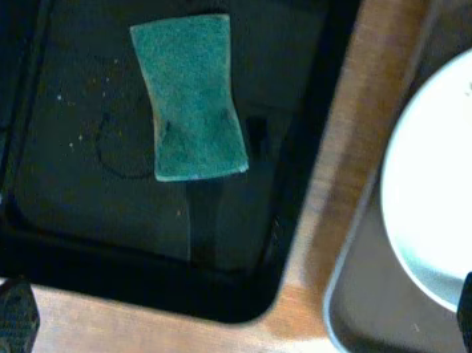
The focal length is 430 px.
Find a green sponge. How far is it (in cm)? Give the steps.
Position in the image: (180, 44)
Opposite edges: (179, 19), (199, 178)
Size in the image = sqrt((199 - 179)**2 + (178 - 19)**2) = 160 px
Physical size ~ 8.9 cm
Depth = focal length * physical size / size in the image = 430 * 8.9 / 160 = 23.9 cm
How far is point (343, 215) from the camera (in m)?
0.293
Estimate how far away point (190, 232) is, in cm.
28.4
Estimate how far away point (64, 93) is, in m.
0.265
